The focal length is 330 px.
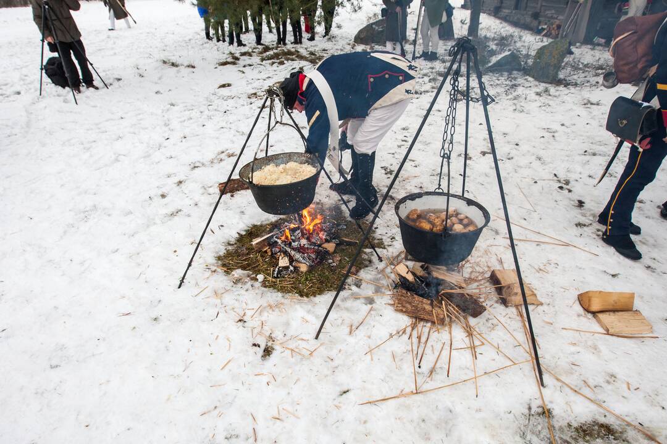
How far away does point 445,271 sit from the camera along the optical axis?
3338mm

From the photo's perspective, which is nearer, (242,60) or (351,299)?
(351,299)

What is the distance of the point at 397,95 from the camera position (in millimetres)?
3664

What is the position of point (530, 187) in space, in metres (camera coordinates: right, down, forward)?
(2.81, -0.50, 4.75)

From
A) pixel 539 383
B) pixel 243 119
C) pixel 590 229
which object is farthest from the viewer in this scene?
pixel 243 119

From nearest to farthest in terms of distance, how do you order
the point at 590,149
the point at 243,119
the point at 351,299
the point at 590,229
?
the point at 351,299 → the point at 590,229 → the point at 590,149 → the point at 243,119

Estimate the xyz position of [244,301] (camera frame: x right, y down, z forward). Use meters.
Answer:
(-0.86, 0.77, 3.22)

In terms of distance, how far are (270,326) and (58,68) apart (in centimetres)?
857

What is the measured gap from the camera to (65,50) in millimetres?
7297

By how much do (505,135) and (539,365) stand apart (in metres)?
4.75

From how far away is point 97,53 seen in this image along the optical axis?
35.9 feet

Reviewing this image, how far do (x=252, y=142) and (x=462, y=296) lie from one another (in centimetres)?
461

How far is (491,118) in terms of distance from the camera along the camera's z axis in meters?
6.59

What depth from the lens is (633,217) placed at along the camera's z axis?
4098 mm

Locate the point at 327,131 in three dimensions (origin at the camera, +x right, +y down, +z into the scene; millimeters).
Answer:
(-56, -877, 3201)

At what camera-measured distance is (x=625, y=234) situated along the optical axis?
11.9 ft

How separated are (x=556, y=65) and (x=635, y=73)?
17.9 feet

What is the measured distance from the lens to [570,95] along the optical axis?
721cm

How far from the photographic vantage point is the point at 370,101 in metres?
3.66

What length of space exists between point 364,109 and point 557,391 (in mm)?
3072

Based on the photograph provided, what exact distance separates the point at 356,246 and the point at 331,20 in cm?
1129

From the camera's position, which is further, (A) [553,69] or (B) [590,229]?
(A) [553,69]

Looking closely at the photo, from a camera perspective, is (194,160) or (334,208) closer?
(334,208)
